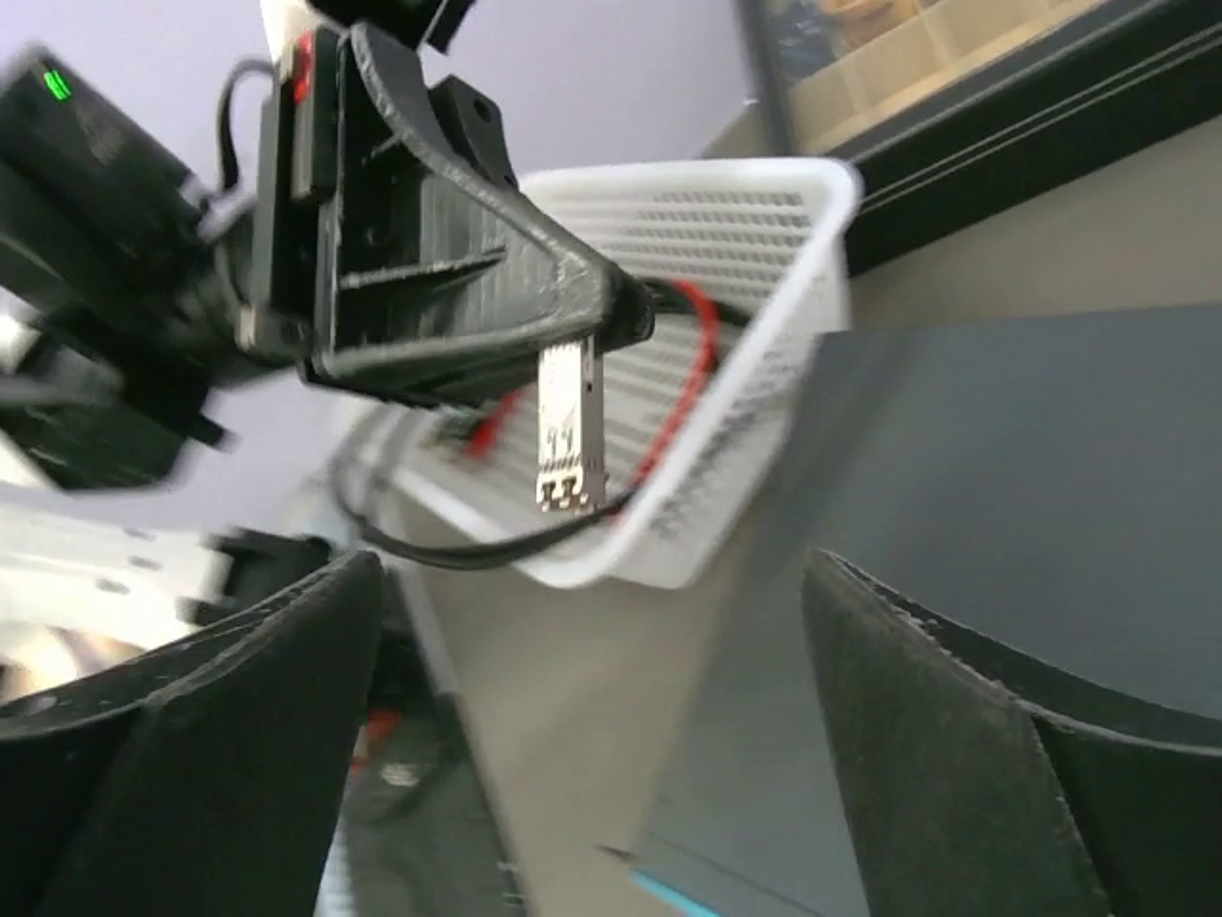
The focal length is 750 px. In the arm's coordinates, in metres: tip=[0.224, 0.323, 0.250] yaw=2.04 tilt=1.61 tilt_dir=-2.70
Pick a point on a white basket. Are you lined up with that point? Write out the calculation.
White basket: at (745, 228)
Where the gripper would land, going straight down: (906, 819)
Error right in the picture ≈ 0.008 m (measured in the arm's xy plane; from this camera angle, the point appears left of the landing spot)
Error up in the picture ≈ 0.327 m
Picture right, in the arm's axes = (cos(yaw), sin(yaw)) = (cos(2.04), sin(2.04)) = (-0.452, 0.892)
Picture up, in the arm's axes = (-sin(yaw), cos(yaw)) = (-0.892, -0.452)
Move = error right * picture right + error up * picture up = 0.008 * (-0.452, 0.892) + 0.327 * (-0.892, -0.452) = (-0.295, -0.141) m
Goal = tip + move = (0.224, 0.323) + (-0.295, -0.141) = (-0.071, 0.182) m
Length of the move = sqrt((-0.295)^2 + (-0.141)^2) = 0.327 m
Lined up (within 0.02 m)? 0.327 >= 0.02, so no
